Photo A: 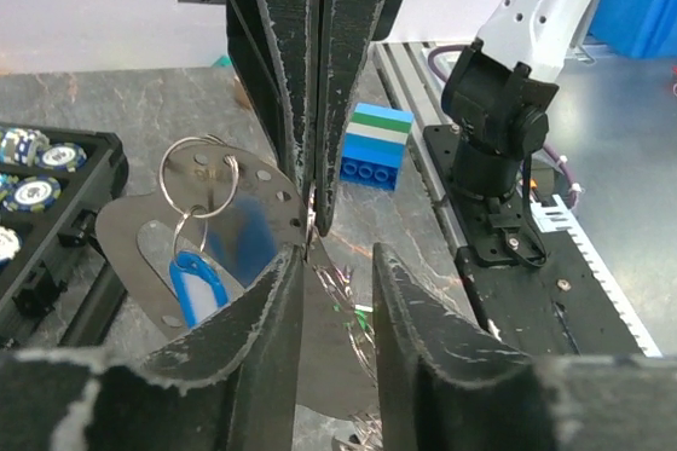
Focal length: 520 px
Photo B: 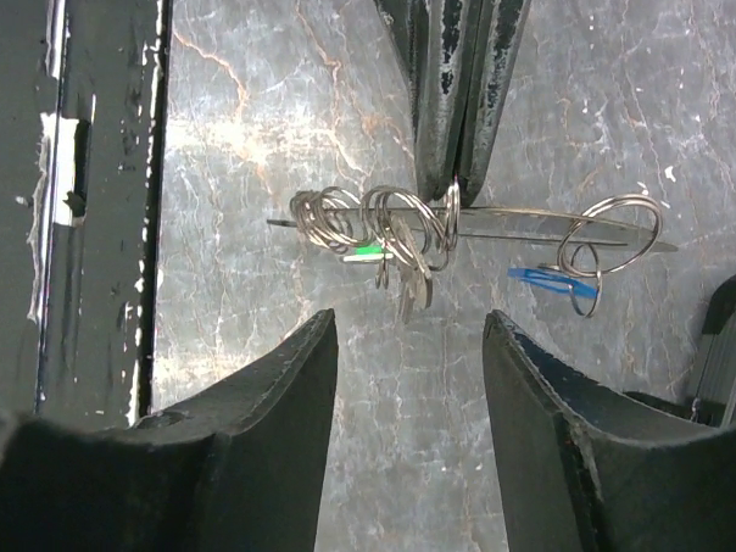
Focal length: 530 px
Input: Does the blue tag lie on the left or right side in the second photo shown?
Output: right
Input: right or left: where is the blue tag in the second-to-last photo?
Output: left
